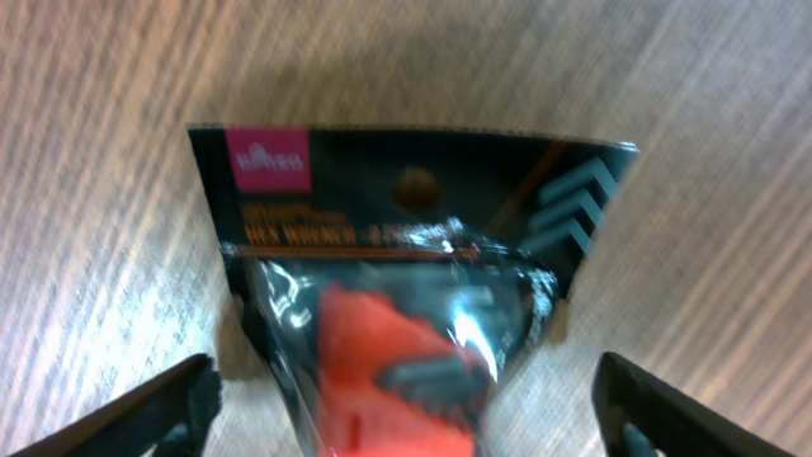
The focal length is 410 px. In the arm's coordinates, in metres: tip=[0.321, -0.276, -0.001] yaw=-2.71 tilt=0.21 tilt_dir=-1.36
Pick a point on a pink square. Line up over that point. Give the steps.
Pink square: at (269, 151)
Spot straight below the gripper: (402, 375)
Error right in the picture ~ -0.025 m
Error up in the picture ~ 0.051 m
Picture right, in the arm's axes = (cos(yaw), sin(yaw)) = (cos(-2.71), sin(-2.71)) = (-0.908, -0.418)
Picture up, in the arm's axes = (-sin(yaw), cos(yaw)) = (0.418, -0.908)
Move = error right * picture right + error up * picture up = -0.025 * (-0.908, -0.418) + 0.051 * (0.418, -0.908) = (0.044, -0.036) m
New position = tip + move = (0.321, -0.276) + (0.044, -0.036) = (0.365, -0.312) m
Length of the move = sqrt(0.044**2 + (-0.036)**2) = 0.057 m
Already lined up (within 0.02 m)? 0.057 >= 0.02, so no
